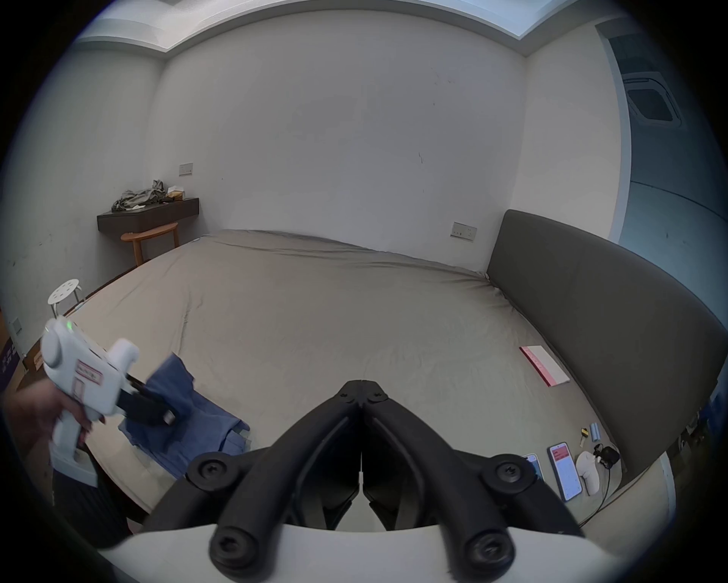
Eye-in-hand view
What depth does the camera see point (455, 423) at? Around 39.0 cm.
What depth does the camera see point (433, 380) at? Around 50.2 cm.
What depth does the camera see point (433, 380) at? Around 50.2 cm.
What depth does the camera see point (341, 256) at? Around 118.5 cm.
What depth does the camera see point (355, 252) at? Around 126.6 cm.
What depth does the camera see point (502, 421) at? Around 39.2 cm.
